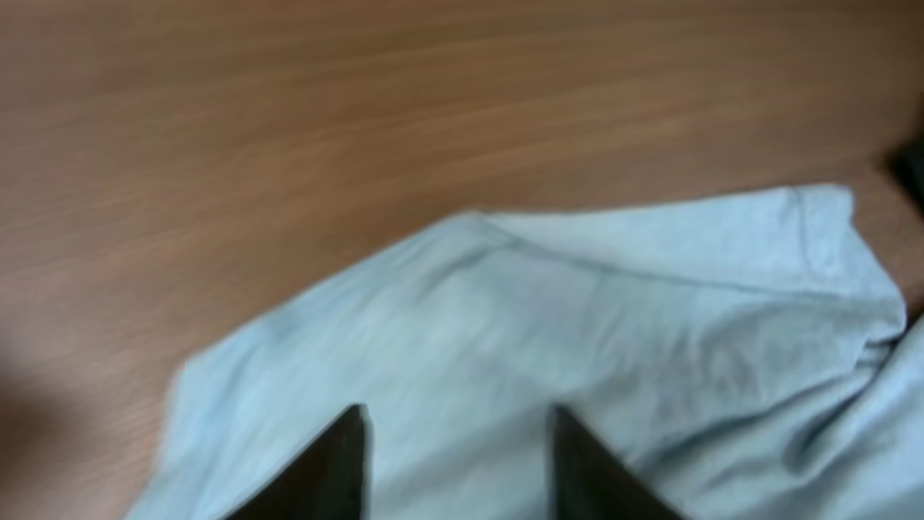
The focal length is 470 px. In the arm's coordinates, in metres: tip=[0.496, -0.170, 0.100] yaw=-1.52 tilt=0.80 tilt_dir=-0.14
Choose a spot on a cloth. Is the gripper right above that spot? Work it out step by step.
Cloth: pixel (698, 318)
Spot straight below the gripper: (410, 422)
Gap right in the picture ≈ 0.146 m
Gap up in the picture ≈ 0.052 m
Picture right, in the arm's axes = (cos(yaw), sin(yaw)) = (cos(-1.52), sin(-1.52)) = (0.051, -0.999)
Picture up, in the arm's axes = (-sin(yaw), cos(yaw)) = (0.999, 0.051)
Move = gap right × picture right + gap up × picture up = 0.146 × (0.051, -0.999) + 0.052 × (0.999, 0.051) = (0.059, -0.143) m
New position = tip + move = (0.496, -0.170) + (0.059, -0.143) = (0.555, -0.313) m
Distance to move = √(0.059² + (-0.143)²) = 0.155 m
Lined up (within 0.02 m)? 0.155 ≥ 0.02, so no
